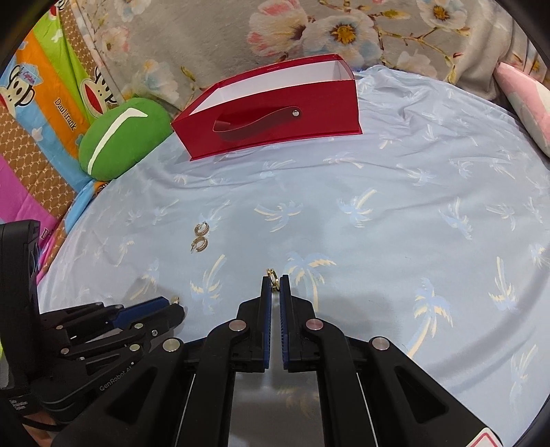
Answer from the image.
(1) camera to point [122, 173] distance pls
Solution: ~53cm
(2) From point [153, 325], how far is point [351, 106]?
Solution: ~35cm
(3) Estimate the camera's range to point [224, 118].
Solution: ~31cm
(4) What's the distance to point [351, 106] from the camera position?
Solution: ~26cm
